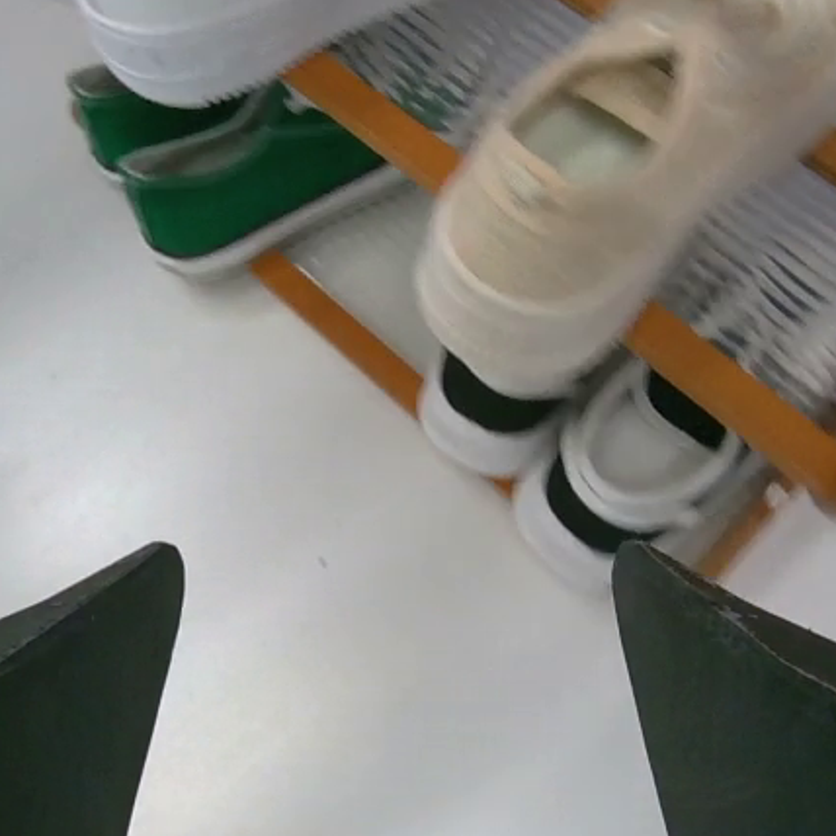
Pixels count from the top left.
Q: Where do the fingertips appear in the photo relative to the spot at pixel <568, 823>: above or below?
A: Above
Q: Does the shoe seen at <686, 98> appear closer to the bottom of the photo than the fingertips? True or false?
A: False
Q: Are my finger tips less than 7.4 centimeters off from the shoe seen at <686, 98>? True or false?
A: False
